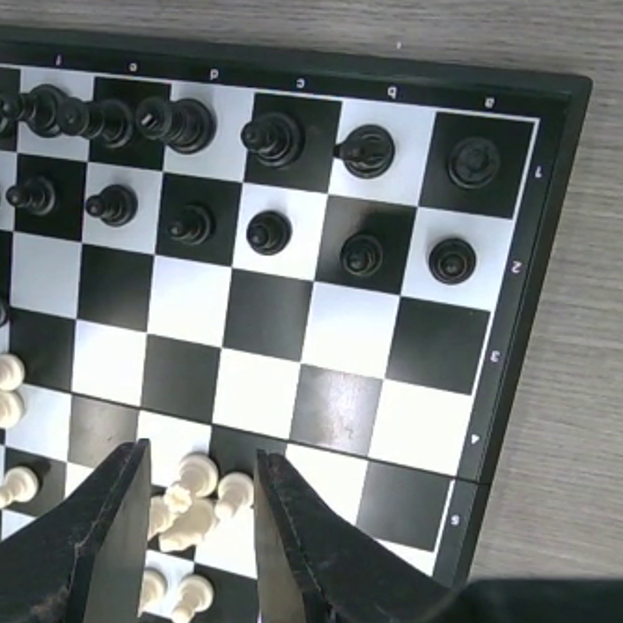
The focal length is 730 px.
Query: Taking min over x of the image's centre point and the black pawn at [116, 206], which would be picked, the centre or the object?
Result: The object
Query: Pulling the black pawn toward the side edge of the photo it's closest to: left or right?
Result: Left
